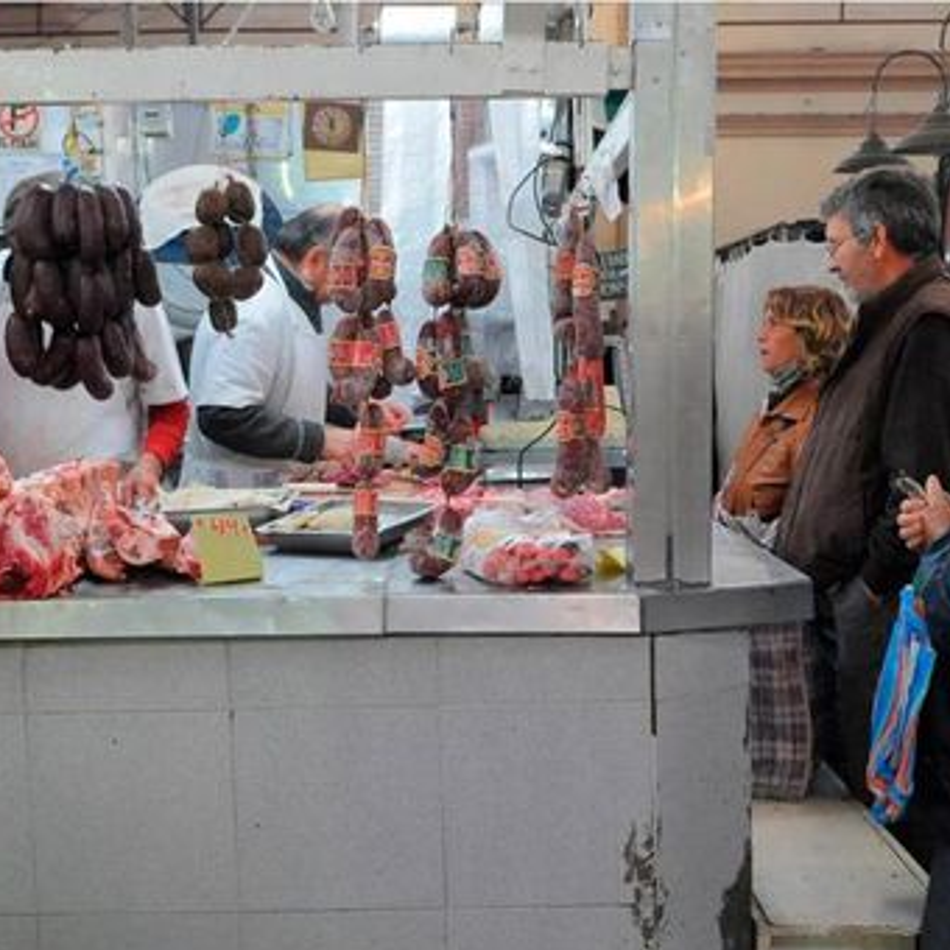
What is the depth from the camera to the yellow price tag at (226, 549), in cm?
285.0
